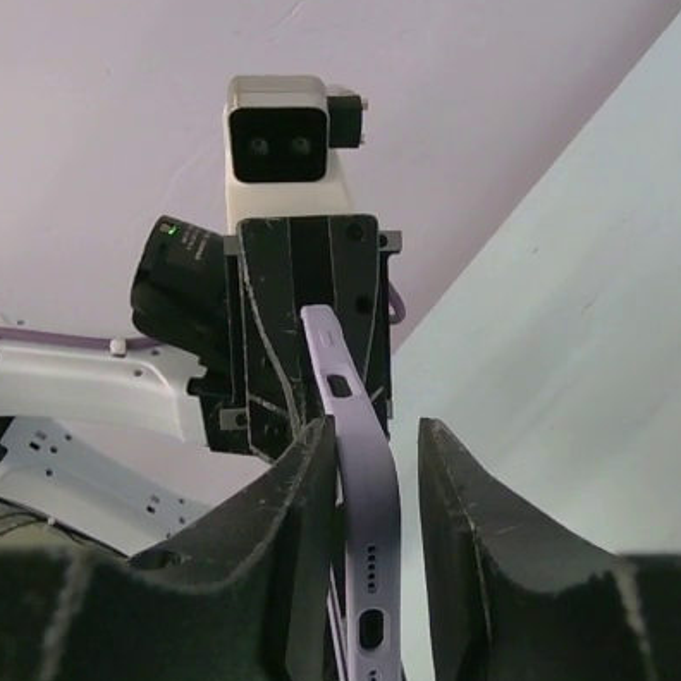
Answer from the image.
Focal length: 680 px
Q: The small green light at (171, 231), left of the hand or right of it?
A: Confirmed: left.
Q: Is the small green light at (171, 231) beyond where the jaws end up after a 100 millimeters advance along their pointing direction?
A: yes
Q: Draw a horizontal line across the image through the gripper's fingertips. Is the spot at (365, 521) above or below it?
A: The spot at (365, 521) appears below the gripper's fingertips in the image.
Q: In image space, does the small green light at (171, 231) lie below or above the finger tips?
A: The small green light at (171, 231) appears above the finger tips in the camera image.
